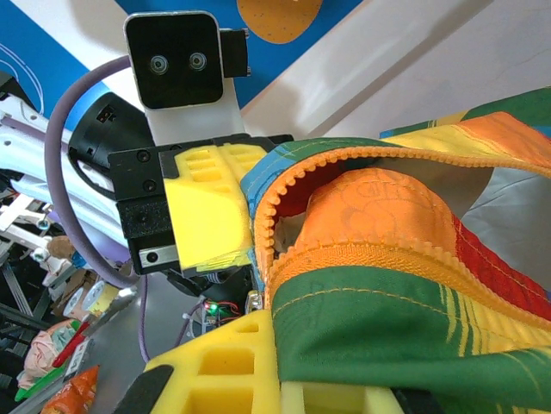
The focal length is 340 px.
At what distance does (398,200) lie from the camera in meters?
0.09

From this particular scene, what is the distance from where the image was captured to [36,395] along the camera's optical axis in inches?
29.03

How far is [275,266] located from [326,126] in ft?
2.25

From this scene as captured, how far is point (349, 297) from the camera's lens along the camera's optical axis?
0.07m

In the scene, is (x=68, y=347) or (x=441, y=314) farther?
(x=68, y=347)

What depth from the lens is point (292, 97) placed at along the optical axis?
0.71 metres

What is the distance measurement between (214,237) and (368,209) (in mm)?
52

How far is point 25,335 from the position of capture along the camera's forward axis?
3017mm

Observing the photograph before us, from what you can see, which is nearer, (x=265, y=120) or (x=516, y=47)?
(x=516, y=47)

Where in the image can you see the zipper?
(269, 233)

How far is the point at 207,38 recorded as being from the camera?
16.5 cm

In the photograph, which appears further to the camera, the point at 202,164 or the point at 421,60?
the point at 421,60

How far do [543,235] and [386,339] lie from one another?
33.4 cm

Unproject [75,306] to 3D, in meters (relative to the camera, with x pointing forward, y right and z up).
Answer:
(0.823, -0.487, -0.244)

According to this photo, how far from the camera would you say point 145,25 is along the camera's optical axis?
15.3cm

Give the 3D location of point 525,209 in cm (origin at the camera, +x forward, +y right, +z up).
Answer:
(33.4, 25.1, -0.2)

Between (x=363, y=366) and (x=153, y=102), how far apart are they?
156mm

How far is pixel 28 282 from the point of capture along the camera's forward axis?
3.49 meters
